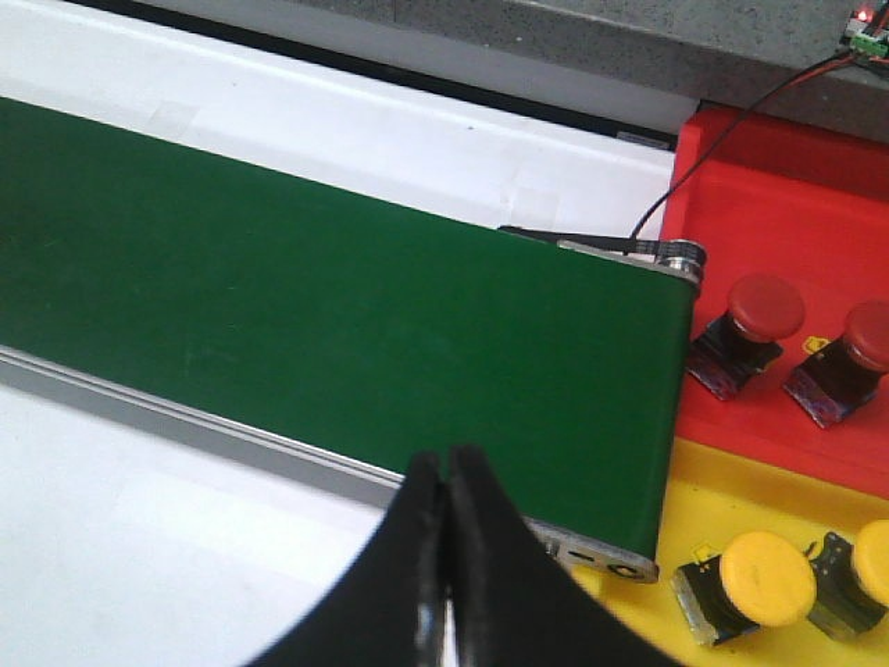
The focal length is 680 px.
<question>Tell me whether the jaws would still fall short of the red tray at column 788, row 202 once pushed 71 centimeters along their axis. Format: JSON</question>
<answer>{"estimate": false}</answer>
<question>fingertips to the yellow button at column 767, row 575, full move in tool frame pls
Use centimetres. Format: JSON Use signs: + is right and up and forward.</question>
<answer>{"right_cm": 12.9, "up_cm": -12.6, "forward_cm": 13.0}</answer>
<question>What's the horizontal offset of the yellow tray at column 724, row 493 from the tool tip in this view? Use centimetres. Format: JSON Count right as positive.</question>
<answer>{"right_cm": 14.9}</answer>
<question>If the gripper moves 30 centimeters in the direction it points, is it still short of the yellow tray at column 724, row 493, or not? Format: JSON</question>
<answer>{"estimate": false}</answer>
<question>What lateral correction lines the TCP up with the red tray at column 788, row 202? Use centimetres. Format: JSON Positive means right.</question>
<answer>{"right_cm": 23.6}</answer>
